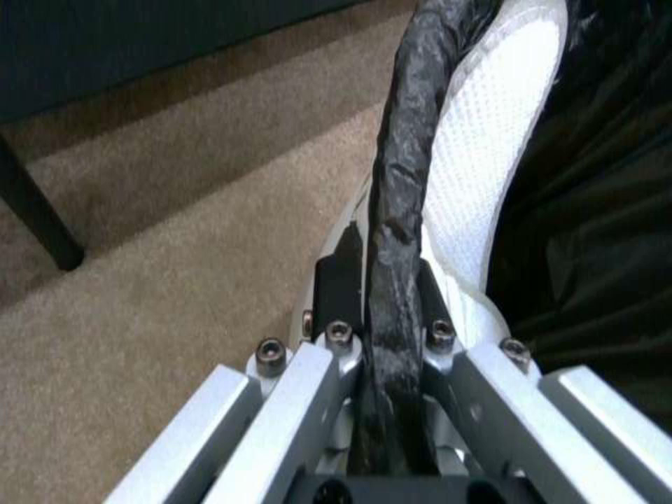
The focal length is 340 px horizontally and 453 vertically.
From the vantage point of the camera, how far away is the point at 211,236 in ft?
1.415

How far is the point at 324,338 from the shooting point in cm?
9.6

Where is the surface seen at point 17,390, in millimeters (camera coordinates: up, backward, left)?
(-101, -328, 307)

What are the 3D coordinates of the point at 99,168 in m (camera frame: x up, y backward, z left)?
(0.078, -0.423, 0.295)

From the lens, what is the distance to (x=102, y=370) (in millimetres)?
352

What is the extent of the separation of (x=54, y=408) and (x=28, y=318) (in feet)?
0.256

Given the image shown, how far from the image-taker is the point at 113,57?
23.7 cm

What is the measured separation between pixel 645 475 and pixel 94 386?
42.1 cm

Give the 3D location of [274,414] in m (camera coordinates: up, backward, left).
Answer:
(-0.026, -0.071, 0.013)

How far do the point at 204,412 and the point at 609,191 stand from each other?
248 millimetres

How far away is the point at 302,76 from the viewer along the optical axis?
0.566m

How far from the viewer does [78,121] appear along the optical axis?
1.434ft

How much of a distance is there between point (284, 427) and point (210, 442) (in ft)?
0.051

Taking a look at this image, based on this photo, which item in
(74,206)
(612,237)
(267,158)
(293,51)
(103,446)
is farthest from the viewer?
(293,51)

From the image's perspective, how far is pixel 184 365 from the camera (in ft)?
1.229

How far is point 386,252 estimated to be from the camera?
100mm

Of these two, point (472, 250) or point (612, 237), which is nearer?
point (472, 250)

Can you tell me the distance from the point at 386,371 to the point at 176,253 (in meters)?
0.382

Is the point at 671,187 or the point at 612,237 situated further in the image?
the point at 612,237

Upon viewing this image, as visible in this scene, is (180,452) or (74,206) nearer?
(180,452)

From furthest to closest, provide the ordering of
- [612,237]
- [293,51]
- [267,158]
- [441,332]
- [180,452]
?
[293,51] > [267,158] > [612,237] > [441,332] > [180,452]

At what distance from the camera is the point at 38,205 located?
0.307 m

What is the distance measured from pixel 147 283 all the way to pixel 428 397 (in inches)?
15.01
